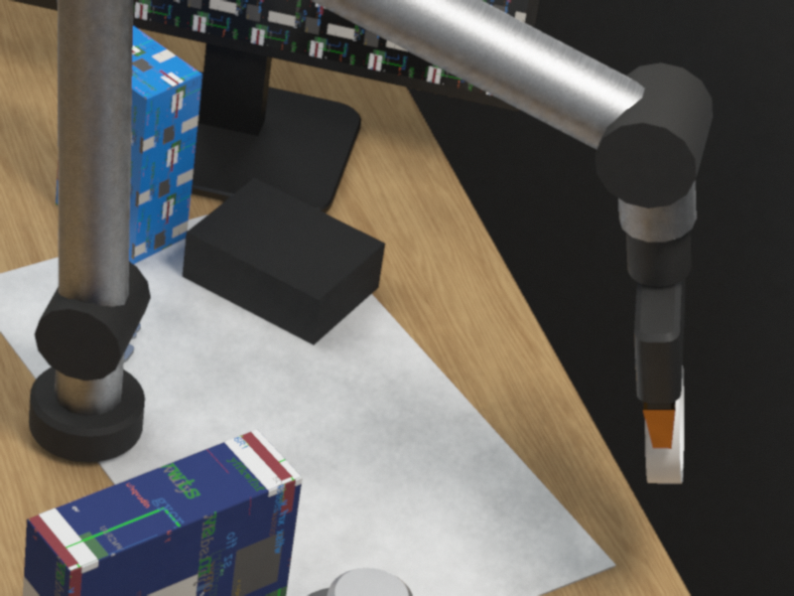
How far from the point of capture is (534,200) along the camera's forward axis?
3.058m

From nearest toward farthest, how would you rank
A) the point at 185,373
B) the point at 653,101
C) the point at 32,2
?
1. the point at 653,101
2. the point at 185,373
3. the point at 32,2

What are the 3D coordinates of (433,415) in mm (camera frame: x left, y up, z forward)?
(-29, -94, 2160)

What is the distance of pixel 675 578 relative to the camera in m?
2.055

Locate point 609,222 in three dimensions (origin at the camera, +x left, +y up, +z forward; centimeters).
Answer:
(-22.5, 8.0, 286.5)

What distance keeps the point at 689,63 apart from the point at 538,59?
0.894 metres

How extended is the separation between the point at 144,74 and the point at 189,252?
0.156 metres

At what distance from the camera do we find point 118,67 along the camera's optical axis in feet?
6.126

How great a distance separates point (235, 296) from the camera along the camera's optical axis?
2230mm

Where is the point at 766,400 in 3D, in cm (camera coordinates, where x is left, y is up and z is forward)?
(-35.0, -9.7, 256.5)

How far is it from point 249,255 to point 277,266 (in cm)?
2.5

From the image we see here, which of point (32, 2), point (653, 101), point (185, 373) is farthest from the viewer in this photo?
point (32, 2)

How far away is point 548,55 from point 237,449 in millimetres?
355

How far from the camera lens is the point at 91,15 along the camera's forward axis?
183.3 cm

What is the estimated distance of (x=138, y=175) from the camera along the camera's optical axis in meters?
2.202

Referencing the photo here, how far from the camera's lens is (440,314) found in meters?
2.262

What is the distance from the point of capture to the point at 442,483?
2.101m

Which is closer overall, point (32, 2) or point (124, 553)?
point (124, 553)

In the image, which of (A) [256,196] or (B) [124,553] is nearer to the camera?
(B) [124,553]

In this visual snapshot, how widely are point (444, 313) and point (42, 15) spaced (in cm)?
53.2

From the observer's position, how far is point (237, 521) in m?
1.854

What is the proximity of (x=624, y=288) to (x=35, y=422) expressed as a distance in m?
0.942
